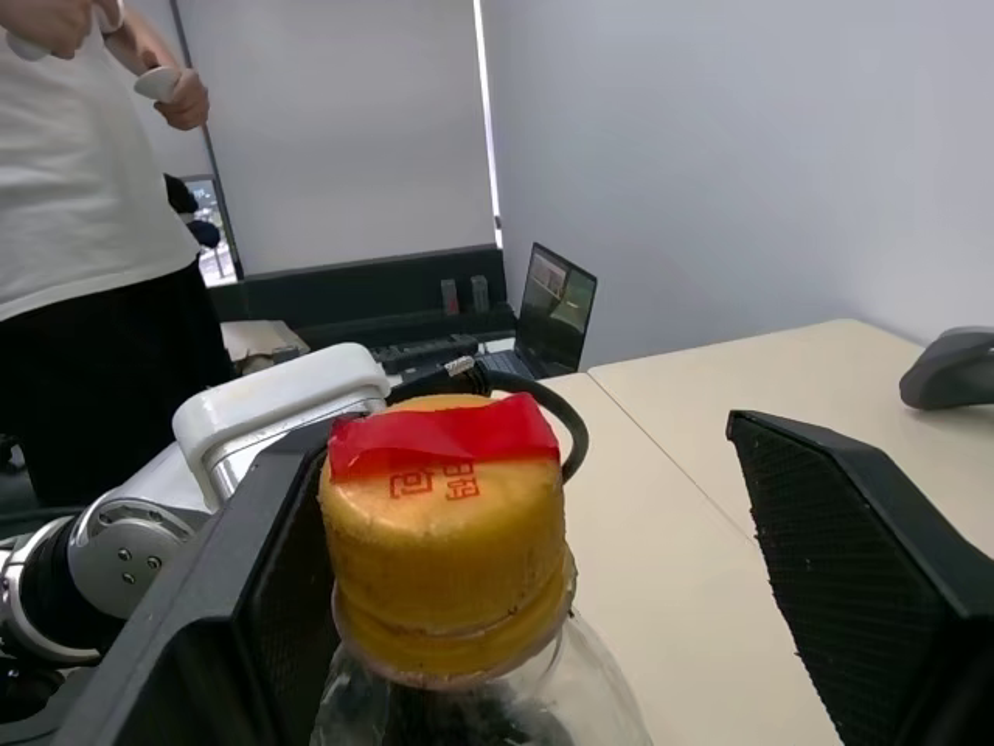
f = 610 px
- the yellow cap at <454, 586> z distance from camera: 6.7 cm.
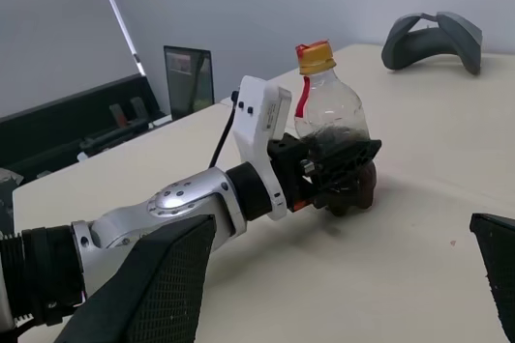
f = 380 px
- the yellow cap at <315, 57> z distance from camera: 30.1 cm.
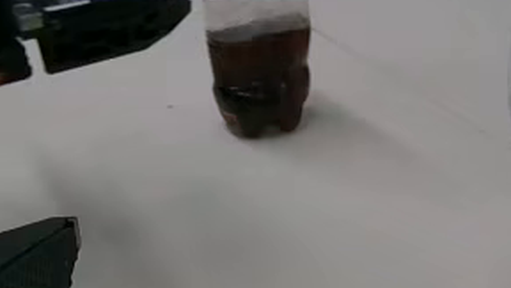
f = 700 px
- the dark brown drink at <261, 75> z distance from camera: 41.3 cm.
